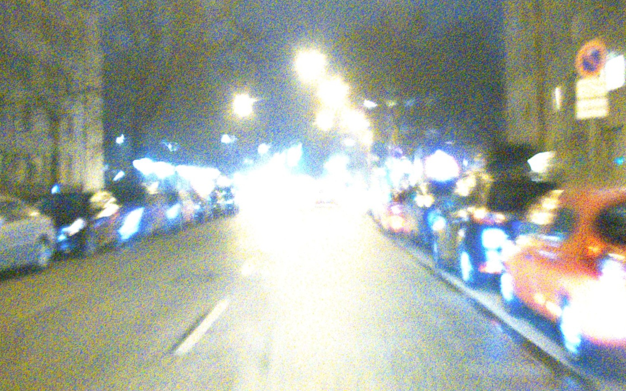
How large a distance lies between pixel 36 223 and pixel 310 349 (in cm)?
808

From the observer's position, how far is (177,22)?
3668cm

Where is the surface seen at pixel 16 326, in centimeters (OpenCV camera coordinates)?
(-320, 135, 799)

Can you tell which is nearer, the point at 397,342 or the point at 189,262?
the point at 397,342

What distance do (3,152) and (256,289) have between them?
120ft

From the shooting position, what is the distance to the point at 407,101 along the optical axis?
108ft

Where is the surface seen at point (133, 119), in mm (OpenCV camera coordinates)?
(-9606, -3911, 39037)

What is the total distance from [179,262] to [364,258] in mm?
4020

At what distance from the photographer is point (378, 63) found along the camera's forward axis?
6828 cm

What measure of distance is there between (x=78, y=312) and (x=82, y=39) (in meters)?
19.2

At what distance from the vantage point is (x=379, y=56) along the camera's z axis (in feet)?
220

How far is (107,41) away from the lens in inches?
1030

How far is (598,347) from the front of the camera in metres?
5.71

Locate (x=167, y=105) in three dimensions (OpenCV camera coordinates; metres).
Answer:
(-8.48, -5.02, 42.49)

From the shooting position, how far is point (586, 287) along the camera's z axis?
595cm

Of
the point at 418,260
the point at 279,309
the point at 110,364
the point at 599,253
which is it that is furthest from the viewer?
the point at 418,260

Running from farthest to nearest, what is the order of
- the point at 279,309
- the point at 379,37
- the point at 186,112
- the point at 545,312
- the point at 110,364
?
the point at 379,37
the point at 186,112
the point at 279,309
the point at 545,312
the point at 110,364

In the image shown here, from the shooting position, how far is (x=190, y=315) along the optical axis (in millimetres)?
8793

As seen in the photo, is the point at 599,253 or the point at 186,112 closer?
the point at 599,253

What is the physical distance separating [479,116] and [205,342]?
30.3m

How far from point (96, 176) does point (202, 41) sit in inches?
1283

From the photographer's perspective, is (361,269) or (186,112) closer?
(361,269)

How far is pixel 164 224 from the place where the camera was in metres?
23.1
